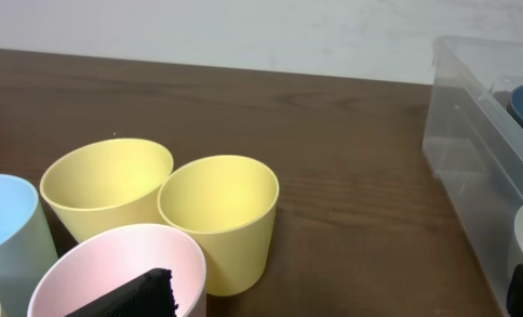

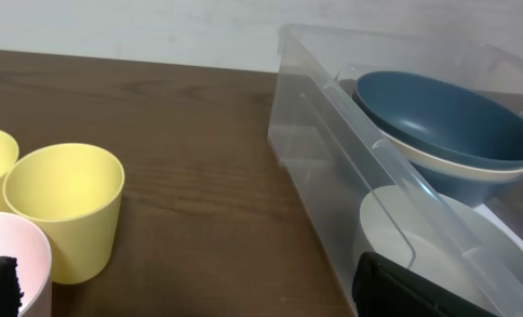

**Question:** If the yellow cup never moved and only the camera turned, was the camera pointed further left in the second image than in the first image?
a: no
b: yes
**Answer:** a

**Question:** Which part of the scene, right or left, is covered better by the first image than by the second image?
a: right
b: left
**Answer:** b

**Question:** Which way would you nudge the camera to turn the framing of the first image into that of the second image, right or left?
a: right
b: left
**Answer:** a

